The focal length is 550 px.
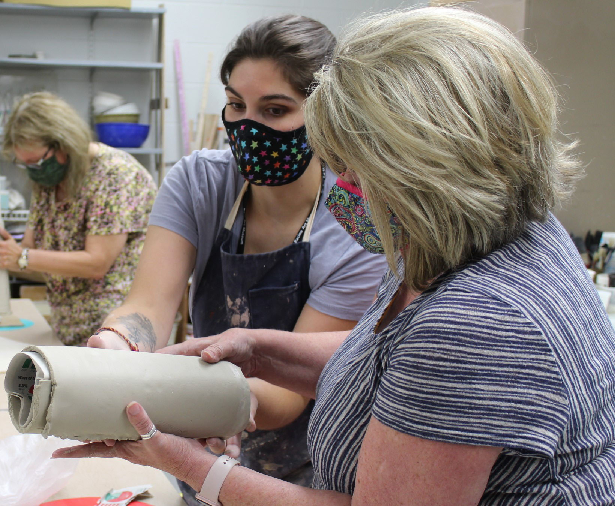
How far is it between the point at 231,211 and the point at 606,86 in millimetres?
1511

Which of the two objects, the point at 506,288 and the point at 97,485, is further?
the point at 97,485

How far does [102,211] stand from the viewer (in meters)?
2.25

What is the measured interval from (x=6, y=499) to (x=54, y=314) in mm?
1438

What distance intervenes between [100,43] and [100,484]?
3.52 metres

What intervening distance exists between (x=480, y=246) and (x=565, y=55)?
164 centimetres

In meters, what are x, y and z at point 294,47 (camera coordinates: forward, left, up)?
(1.24, 0.03, 0.46)

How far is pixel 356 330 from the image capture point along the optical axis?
1.00 m

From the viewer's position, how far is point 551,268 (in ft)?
2.32

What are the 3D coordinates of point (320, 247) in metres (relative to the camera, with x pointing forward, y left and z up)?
(1.37, -0.03, 0.01)

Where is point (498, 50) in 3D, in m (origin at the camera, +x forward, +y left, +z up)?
(0.73, -0.25, 0.27)

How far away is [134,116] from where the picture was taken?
3672 millimetres

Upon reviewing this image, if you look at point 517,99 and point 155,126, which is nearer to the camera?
point 517,99

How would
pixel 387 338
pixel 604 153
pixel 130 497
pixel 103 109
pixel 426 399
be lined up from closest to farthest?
pixel 426 399, pixel 387 338, pixel 130 497, pixel 604 153, pixel 103 109

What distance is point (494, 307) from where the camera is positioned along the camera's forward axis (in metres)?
0.63

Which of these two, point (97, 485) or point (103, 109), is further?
point (103, 109)

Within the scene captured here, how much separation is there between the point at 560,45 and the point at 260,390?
1.65 m

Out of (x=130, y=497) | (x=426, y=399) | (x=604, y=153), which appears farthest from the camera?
(x=604, y=153)

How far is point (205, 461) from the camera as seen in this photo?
0.88 m

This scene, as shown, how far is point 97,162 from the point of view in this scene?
235 cm

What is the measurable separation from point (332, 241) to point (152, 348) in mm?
499

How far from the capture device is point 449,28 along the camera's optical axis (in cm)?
74

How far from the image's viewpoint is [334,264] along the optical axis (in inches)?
52.6
